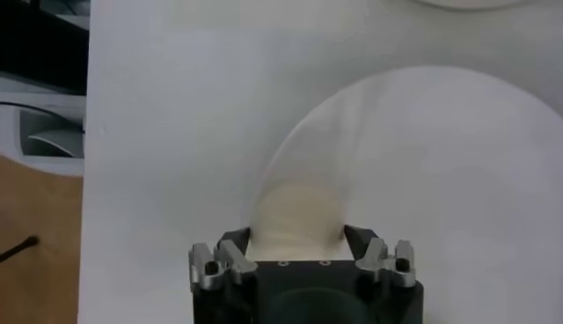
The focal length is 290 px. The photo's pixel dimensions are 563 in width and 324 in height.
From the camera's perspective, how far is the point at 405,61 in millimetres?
266

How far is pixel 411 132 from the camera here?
25.1 centimetres

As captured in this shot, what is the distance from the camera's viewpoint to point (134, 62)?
266mm

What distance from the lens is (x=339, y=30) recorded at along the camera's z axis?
10.53 inches

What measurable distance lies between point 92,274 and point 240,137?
181 mm

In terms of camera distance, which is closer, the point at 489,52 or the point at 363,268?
the point at 363,268

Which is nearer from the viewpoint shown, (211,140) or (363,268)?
(363,268)

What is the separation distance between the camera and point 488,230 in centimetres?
25.7

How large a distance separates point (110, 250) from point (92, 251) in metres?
0.016

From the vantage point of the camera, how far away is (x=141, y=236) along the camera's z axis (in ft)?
0.851

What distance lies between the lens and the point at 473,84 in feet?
0.785

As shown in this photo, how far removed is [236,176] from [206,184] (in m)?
0.028

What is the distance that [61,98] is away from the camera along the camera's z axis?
0.704 m

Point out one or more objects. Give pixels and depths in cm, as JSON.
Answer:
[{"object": "baozi", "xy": [297, 214], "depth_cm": 24.6}]

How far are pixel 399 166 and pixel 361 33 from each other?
128 mm

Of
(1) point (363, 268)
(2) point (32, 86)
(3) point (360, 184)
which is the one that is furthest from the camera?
(2) point (32, 86)

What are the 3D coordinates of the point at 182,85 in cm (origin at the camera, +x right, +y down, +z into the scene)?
(-9.3, -7.5, 26.5)

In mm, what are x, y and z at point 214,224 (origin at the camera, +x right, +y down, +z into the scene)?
(-62, 51, 260)
